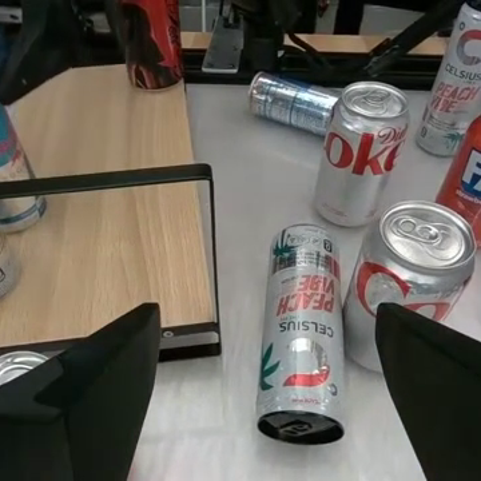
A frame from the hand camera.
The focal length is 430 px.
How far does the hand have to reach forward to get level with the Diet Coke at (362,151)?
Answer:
10.0 in.
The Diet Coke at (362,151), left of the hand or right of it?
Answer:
Right.
